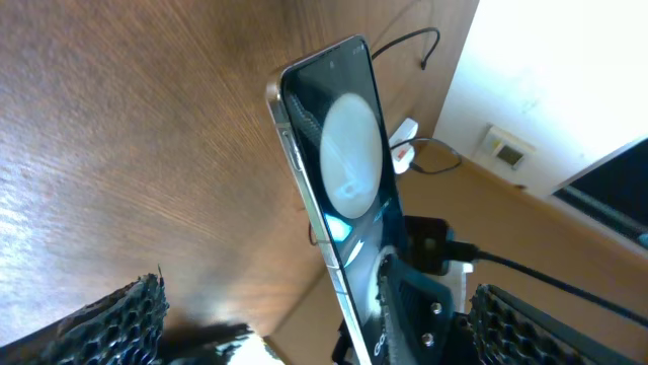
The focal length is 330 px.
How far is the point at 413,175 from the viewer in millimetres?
1071

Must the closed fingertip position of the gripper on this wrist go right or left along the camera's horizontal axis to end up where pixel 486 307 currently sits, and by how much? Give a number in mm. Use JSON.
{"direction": "right", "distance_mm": 47}

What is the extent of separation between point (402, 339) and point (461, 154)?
3.290 feet

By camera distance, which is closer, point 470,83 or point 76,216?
point 76,216

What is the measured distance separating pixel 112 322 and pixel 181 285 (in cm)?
30.9

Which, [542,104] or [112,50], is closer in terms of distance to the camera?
[112,50]

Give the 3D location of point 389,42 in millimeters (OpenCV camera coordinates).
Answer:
(79, -172, 400)

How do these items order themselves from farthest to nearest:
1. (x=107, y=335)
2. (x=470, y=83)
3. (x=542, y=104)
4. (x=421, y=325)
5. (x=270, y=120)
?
(x=470, y=83) → (x=542, y=104) → (x=270, y=120) → (x=421, y=325) → (x=107, y=335)

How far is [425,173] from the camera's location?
1068mm

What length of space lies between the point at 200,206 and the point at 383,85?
30.5 centimetres

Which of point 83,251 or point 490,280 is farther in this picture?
point 490,280

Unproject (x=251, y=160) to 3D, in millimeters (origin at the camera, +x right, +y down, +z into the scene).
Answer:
(-70, -21, 315)

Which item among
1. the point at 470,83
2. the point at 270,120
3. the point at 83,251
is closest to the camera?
the point at 83,251

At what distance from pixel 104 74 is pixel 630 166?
0.965m

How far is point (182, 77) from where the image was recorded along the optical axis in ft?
0.656

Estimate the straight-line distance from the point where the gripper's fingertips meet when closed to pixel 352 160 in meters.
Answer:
0.070

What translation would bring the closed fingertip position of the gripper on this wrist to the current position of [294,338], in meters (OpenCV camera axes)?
(-0.087, 0.408, 0.839)

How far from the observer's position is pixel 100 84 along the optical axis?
0.165 m

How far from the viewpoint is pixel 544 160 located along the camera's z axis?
0.841 m

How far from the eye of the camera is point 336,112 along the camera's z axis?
138mm

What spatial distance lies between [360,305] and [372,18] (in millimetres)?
288

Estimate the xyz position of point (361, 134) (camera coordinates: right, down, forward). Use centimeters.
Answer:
(1.7, -2.3, 15.5)

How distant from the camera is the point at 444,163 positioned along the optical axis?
42.49 inches

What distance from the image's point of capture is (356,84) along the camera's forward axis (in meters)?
0.150

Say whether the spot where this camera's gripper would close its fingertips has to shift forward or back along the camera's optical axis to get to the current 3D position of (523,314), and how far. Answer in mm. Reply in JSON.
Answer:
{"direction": "back", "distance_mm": 20}

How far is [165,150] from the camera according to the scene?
22.3cm

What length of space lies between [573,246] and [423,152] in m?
0.506
